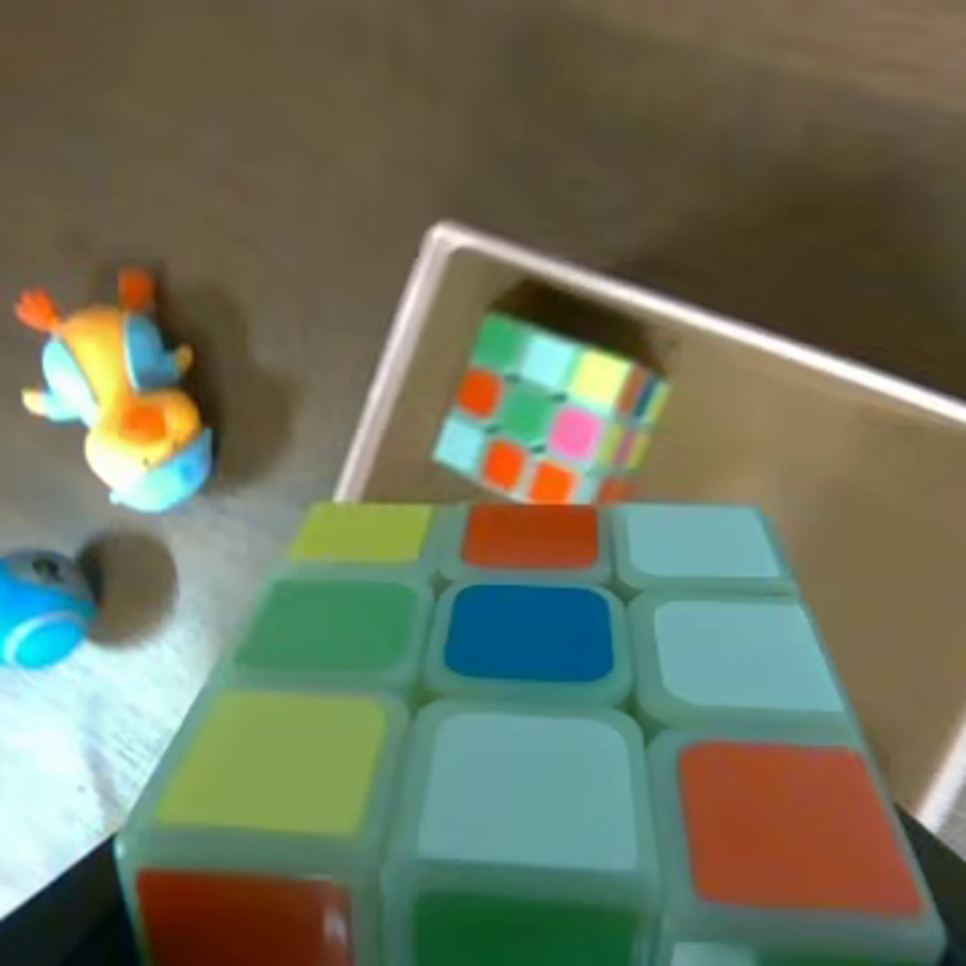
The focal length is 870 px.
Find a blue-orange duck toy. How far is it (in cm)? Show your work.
Pixel: (114, 371)
Endpoints: (90, 309), (142, 511)
Span in pixels = sqrt((142 - 90)^2 + (511 - 309)^2) = 209 px
Physical span: about 9.8 cm
Distance from the camera = focal length * physical span / span in pixels = 870 * 9.8 / 209 = 40.8 cm
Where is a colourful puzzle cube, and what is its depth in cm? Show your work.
Pixel: (417, 806)
Endpoints: (178, 735), (860, 735)
Span in pixels = 860 - 178 = 682 px
Physical span: about 5.6 cm
Distance from the camera = focal length * physical span / span in pixels = 870 * 5.6 / 682 = 7.1 cm
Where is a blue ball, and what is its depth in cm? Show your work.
Pixel: (30, 607)
Endpoints: (29, 551), (29, 666)
Span in pixels = 666 - 551 = 115 px
Physical span: about 5.7 cm
Distance from the camera = focal length * physical span / span in pixels = 870 * 5.7 / 115 = 43.1 cm
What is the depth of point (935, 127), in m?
0.29
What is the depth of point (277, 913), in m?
0.06
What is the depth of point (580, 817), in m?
0.07
